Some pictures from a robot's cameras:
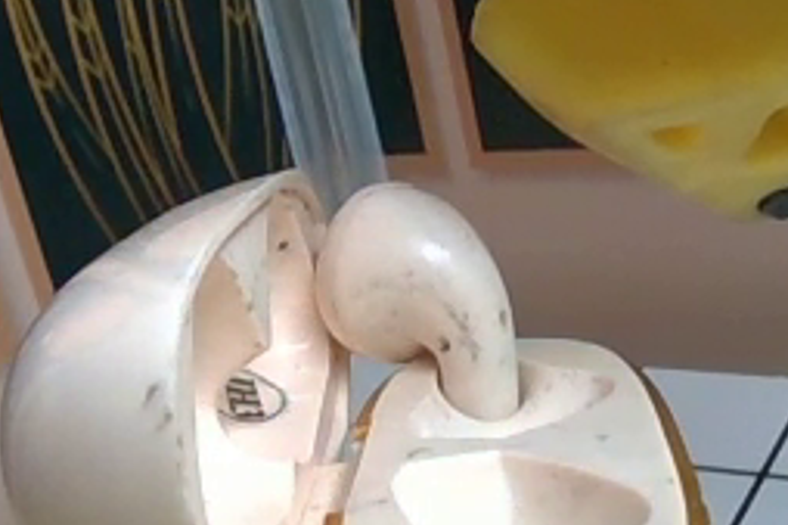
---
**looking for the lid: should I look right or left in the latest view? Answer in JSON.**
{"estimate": "left"}

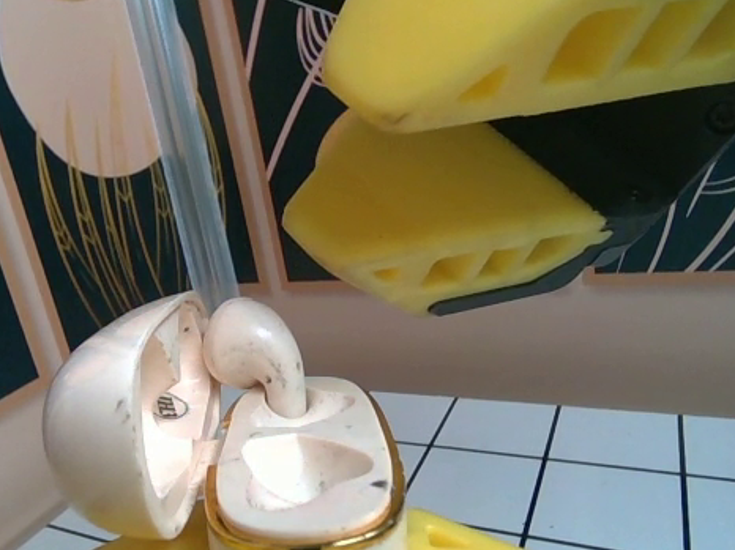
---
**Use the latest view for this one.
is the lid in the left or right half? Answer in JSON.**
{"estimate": "left"}

